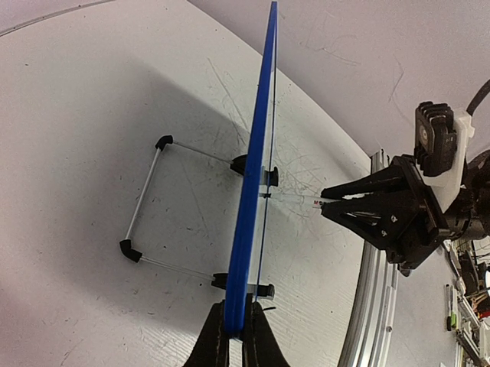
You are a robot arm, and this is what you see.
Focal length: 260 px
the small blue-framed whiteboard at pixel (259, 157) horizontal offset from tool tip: 0.7 cm to the right
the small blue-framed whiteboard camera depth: 9.5 cm
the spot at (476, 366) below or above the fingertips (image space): below
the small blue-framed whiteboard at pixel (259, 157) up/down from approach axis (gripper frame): 5.3 cm up
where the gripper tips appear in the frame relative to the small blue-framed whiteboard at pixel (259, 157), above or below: below
